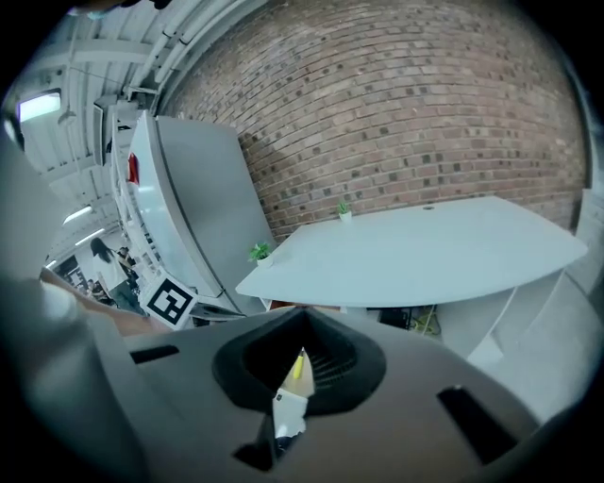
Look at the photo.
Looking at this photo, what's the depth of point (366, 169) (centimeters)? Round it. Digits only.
64
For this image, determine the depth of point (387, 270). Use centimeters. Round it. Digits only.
30
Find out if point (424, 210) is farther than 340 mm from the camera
yes
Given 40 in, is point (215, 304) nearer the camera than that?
yes
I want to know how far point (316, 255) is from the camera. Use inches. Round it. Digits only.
19
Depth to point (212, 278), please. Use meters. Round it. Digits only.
0.51
